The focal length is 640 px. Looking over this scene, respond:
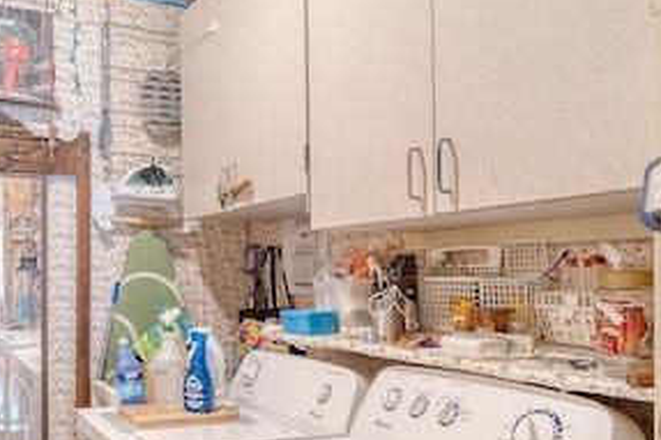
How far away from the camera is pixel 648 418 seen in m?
1.43

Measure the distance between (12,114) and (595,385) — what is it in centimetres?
222

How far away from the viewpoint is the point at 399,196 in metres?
1.62

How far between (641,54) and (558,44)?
163mm

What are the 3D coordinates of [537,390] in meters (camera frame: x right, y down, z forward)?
(0.40, 0.35, 1.40)

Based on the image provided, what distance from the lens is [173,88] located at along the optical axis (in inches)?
109

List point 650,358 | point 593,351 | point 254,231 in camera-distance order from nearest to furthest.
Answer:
point 650,358
point 593,351
point 254,231

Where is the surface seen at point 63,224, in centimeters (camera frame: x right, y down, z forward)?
(-110, 2, 250)

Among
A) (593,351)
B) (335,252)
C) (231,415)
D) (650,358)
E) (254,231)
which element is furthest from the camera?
(254,231)

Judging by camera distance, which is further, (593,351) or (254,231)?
(254,231)

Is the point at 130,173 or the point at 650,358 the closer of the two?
the point at 650,358

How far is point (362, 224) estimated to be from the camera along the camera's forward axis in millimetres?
1763

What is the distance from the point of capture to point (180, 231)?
9.06 feet

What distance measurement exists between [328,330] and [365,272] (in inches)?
8.9

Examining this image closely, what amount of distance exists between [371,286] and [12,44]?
66.4 inches

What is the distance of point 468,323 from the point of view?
5.96 ft

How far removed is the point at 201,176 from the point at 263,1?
2.33ft

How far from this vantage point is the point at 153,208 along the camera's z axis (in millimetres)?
2669

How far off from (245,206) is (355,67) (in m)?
0.68

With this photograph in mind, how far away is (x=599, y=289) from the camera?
1553 mm

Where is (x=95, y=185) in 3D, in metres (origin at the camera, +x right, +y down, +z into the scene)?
(-0.99, -0.15, 2.58)

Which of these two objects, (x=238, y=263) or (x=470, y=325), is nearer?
(x=470, y=325)

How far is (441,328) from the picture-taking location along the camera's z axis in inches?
79.7
